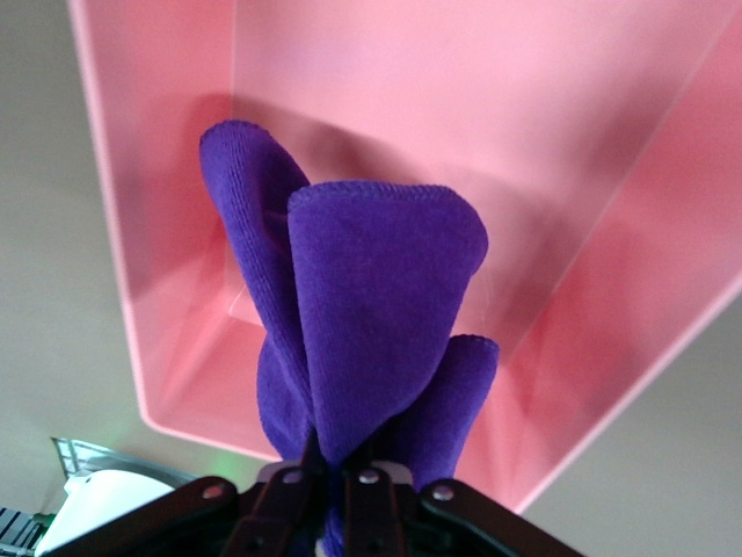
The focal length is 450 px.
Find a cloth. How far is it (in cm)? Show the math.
Position in the image: (359, 267)
Endpoints: (262, 319), (478, 268)
Size in the image = sqrt((478 - 262)**2 + (319 - 268)**2) = 222 px
Actual size ~ 7.6 cm
Depth = focal length * actual size / size in the image = 450 * 7.6 / 222 = 15.4 cm
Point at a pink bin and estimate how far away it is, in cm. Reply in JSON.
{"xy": [583, 118], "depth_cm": 22.9}
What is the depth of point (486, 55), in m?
0.217
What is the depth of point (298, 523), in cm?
9.8
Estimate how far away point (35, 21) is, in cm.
23.8
